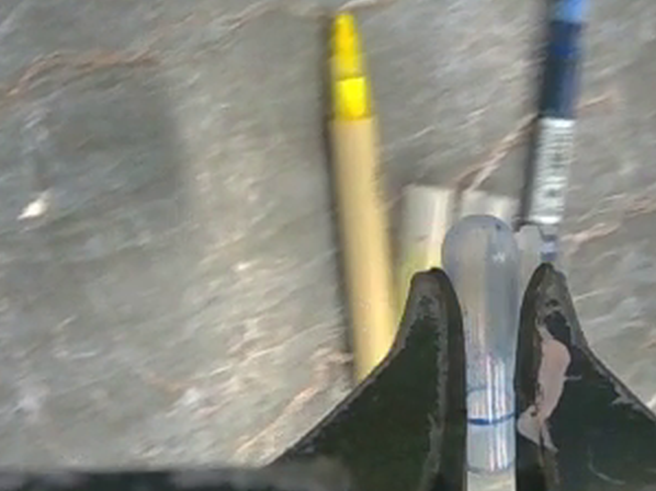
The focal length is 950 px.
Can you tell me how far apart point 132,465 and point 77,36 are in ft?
0.331

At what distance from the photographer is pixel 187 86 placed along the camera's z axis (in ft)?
0.747

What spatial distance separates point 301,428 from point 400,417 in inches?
6.67

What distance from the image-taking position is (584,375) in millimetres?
98

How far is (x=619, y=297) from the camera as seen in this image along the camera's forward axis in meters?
0.289

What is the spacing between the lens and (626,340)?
29.4cm

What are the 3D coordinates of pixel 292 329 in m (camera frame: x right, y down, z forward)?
(-0.008, 0.021, 0.250)

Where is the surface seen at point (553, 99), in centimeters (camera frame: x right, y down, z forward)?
(6.4, -4.1, 25.8)

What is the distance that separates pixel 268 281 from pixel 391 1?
0.255 ft

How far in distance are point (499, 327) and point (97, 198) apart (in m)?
0.131

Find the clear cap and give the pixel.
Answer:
[485, 279]

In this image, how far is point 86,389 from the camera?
23.3 cm

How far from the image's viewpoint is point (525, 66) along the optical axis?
0.260 m

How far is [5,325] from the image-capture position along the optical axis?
22.4 cm

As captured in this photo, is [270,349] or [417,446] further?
[270,349]

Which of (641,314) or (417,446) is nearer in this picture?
(417,446)

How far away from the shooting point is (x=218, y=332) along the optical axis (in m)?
0.242
